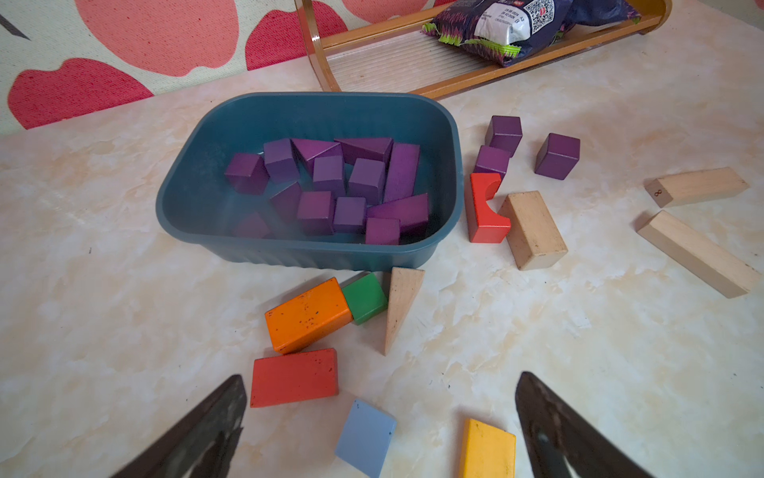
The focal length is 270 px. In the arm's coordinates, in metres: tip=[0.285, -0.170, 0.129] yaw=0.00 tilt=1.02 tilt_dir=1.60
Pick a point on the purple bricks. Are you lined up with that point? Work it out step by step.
Purple bricks: at (558, 156)
Spot straight below the gripper: (385, 397)
Gap right in the picture ~ 0.174 m
Gap up in the picture ~ 0.192 m
Picture right, in the arm's axes = (cos(yaw), sin(yaw)) = (cos(0.00), sin(0.00)) = (1.000, 0.000)
Picture up, in the arm's axes = (-sin(yaw), cos(yaw)) = (0.000, 1.000)
Move = gap right * picture right + gap up * picture up = 0.174 * (1.000, 0.000) + 0.192 * (0.000, 1.000) = (0.174, 0.192) m
New position = tip + move = (0.285, -0.170) + (0.174, 0.192) = (0.459, 0.022) m
Distance to move = sqrt(0.174**2 + 0.192**2) = 0.259 m
Lined up (within 0.02 m)? 0.259 >= 0.02, so no
